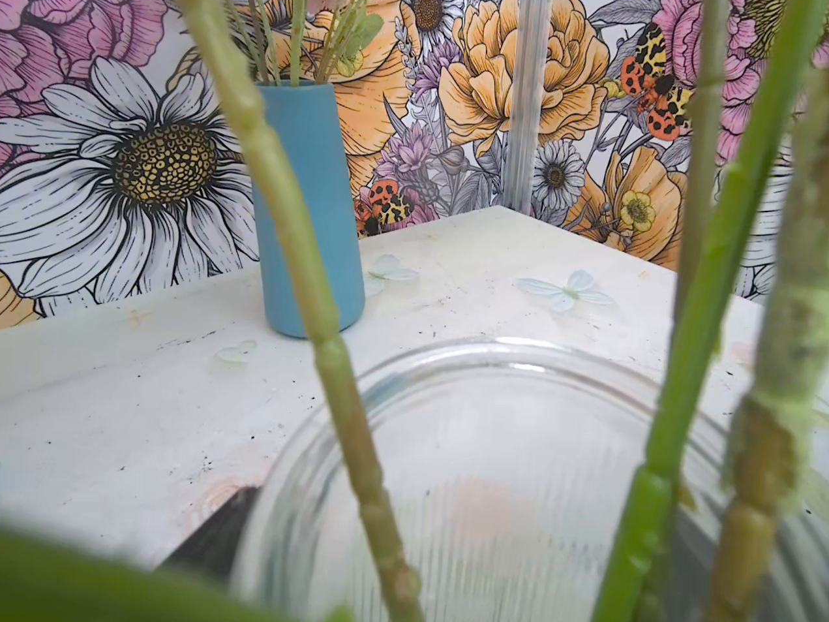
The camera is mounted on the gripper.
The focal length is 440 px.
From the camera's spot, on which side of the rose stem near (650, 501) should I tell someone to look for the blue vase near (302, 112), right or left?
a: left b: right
a
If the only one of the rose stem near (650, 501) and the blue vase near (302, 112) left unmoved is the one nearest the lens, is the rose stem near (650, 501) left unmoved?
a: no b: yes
b
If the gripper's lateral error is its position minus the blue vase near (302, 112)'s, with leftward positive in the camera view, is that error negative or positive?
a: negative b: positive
a
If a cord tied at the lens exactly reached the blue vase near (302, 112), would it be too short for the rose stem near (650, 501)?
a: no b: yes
a
